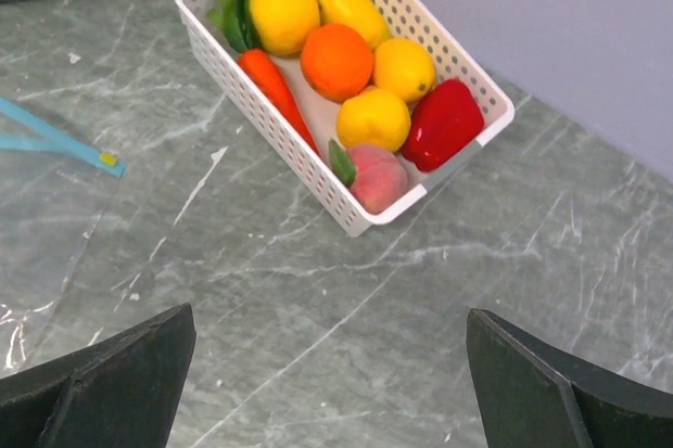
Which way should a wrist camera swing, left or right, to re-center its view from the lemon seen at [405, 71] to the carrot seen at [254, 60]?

Left

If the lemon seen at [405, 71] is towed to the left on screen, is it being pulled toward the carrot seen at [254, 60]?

Yes

